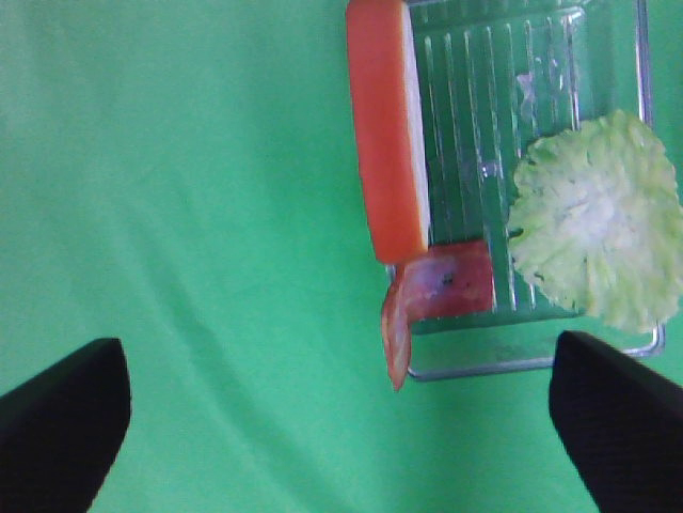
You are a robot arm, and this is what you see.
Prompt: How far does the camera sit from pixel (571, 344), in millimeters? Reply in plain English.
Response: About 113 millimetres.

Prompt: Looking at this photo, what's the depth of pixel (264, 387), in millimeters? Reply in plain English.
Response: I'd estimate 333 millimetres.

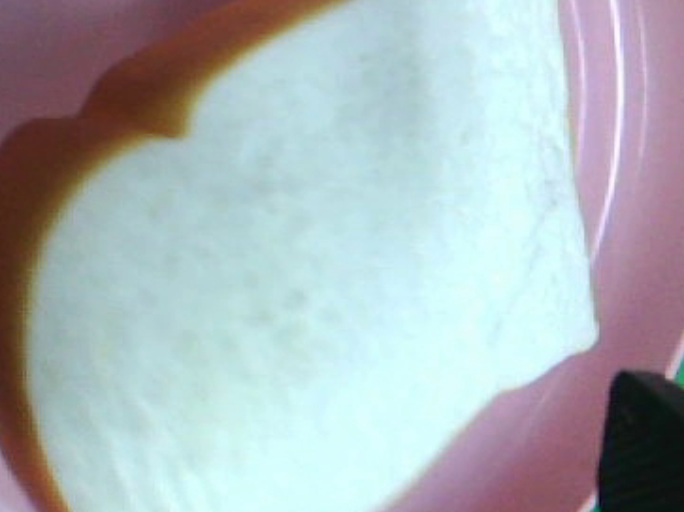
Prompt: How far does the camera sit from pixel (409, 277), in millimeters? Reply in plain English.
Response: About 167 millimetres.

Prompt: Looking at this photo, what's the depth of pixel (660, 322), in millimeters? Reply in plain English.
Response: I'd estimate 235 millimetres.

